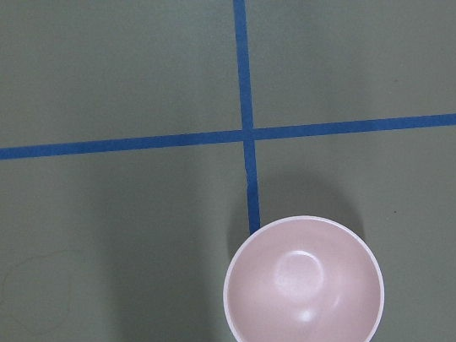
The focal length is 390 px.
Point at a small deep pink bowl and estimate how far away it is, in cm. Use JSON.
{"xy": [305, 290], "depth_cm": 35.1}
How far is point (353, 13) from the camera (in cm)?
34.9
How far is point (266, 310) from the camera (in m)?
0.338
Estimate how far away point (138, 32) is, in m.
0.345
